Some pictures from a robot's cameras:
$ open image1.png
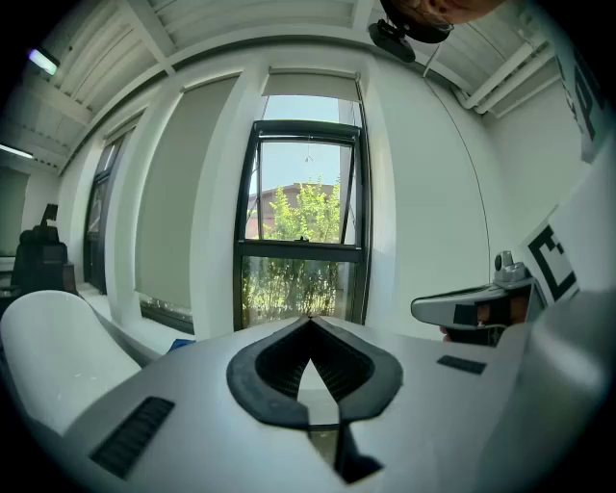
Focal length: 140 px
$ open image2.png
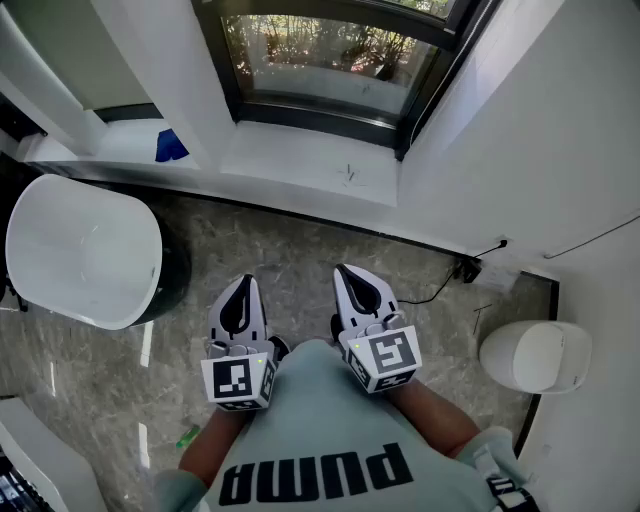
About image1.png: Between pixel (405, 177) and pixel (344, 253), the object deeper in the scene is pixel (344, 253).
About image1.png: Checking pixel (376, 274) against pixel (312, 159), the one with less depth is pixel (376, 274).
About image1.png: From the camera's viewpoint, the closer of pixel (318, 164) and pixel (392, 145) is pixel (392, 145).
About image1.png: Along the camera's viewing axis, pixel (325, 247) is 83 cm out.
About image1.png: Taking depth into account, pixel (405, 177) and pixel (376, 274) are 49 cm apart.
